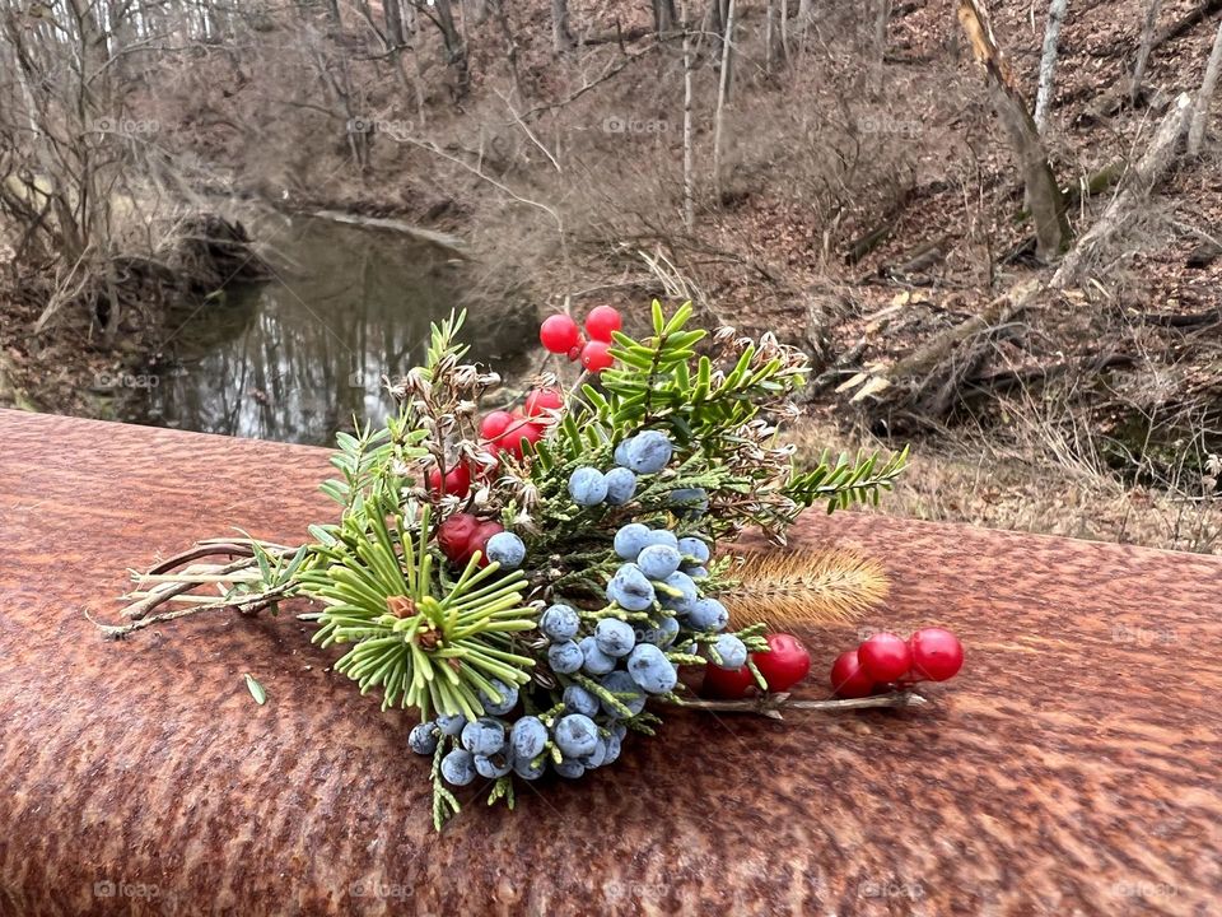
How long does the bouquet at <568, 550> measure from end to end? [m]
Approximately 0.137 m.
Give an estimate of the distance between the bouquet at <568, 550> and the blue berry cluster at <525, 738>. [m]
Roughly 0.037 m in a straight line.
I need the width of the evergreen sprig at <416, 615>. [m]
Something like 0.037 m.
Say the depth of the blue berry cluster at <525, 738>. [m]
Estimated at 0.179 m.
Please tell me whether the bouquet at <568, 550> or the evergreen sprig at <416, 615> is farther from the camera.
The farther one is the bouquet.
